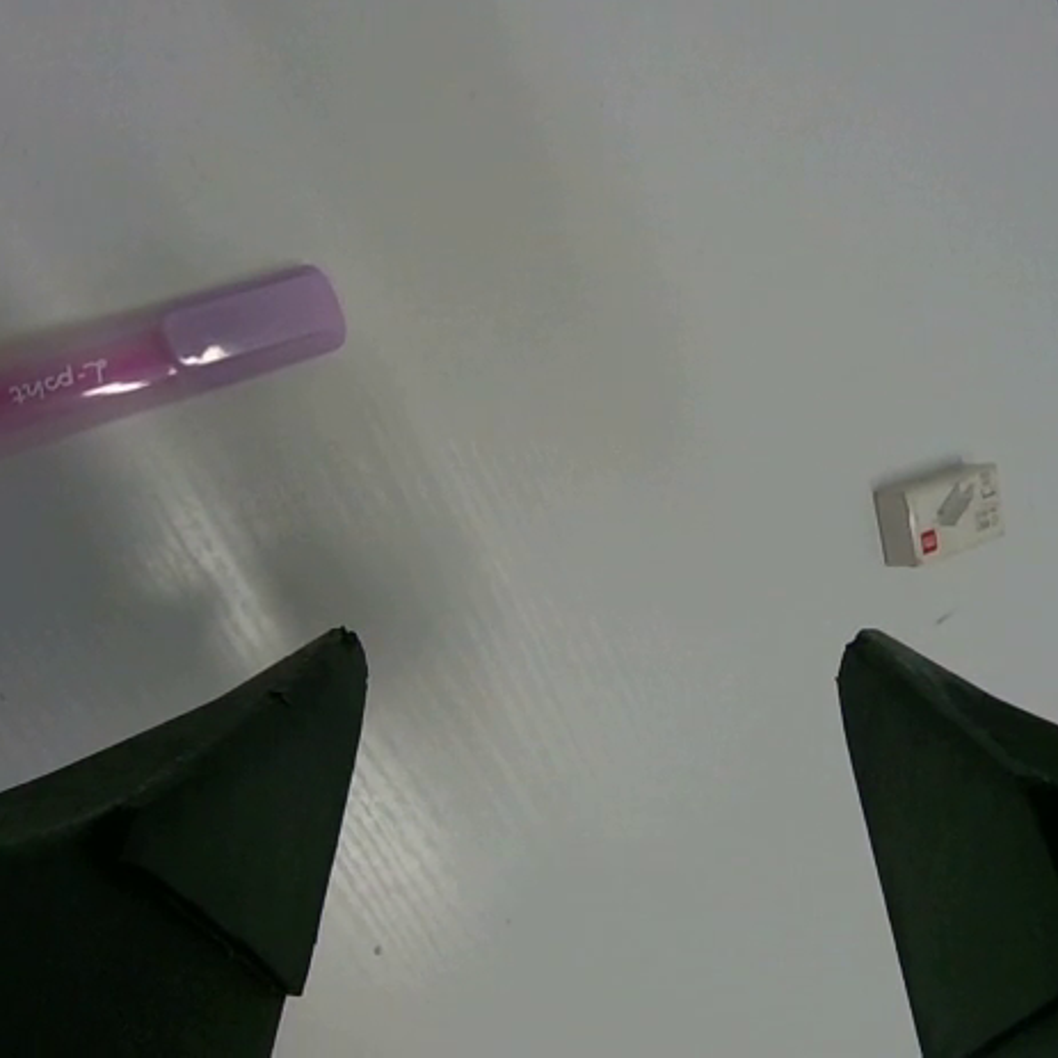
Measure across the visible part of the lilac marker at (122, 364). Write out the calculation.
Real size: about 2.2 cm
Endpoints: (110, 321), (136, 409)
Apparent size = sqrt((136 - 110)^2 + (409 - 321)^2) = 92 px
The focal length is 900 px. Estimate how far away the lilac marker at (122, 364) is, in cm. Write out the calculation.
Depth = focal length * real size / apparent size = 900 * 2.2 / 92 = 21.5 cm
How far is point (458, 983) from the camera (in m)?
0.26
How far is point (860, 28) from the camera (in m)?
0.35
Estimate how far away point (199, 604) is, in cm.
23.1
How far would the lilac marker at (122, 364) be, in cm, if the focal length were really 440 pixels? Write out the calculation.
Depth = focal length * real size / apparent size = 440 * 2.2 / 92 = 10.5 cm
